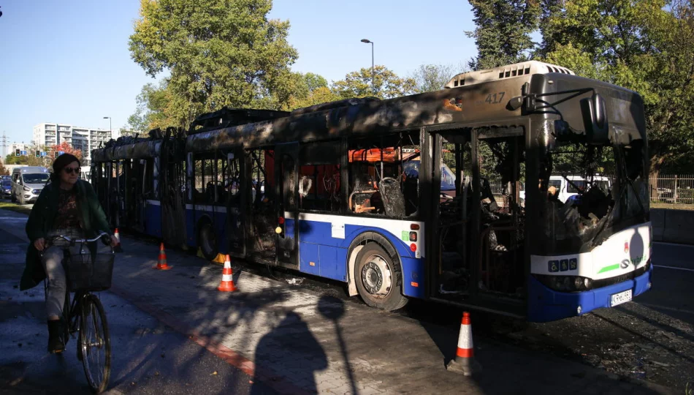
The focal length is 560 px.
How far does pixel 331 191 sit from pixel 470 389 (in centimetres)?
452

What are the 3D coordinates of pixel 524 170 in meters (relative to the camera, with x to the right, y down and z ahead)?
(1.95, -0.29, 6.17)

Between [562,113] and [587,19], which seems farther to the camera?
[587,19]

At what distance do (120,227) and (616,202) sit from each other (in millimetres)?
16680

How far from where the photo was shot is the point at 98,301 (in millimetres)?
4855

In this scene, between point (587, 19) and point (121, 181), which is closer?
point (121, 181)

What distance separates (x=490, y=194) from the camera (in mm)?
7605

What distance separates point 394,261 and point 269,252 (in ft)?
12.1

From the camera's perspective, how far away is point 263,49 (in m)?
38.0

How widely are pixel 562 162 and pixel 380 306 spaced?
10.2 feet

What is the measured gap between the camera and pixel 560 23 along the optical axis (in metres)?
35.2

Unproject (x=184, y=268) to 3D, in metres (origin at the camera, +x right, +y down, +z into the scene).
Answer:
(-3.33, 1.45, 11.55)

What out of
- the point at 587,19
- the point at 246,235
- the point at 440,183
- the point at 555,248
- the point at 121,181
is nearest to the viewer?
the point at 555,248

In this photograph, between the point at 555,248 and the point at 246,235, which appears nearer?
the point at 555,248

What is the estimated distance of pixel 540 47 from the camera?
3869cm

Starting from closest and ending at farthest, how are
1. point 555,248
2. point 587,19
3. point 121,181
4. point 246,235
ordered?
1. point 555,248
2. point 246,235
3. point 121,181
4. point 587,19

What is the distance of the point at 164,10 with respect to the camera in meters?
38.4

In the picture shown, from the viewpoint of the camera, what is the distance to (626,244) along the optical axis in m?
6.44

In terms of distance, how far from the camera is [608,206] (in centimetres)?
661

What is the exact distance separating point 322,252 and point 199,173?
5153 millimetres

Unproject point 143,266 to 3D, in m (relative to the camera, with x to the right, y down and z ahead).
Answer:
(-4.20, 1.43, 11.62)

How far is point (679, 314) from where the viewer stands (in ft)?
25.2

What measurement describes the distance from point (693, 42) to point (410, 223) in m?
29.3
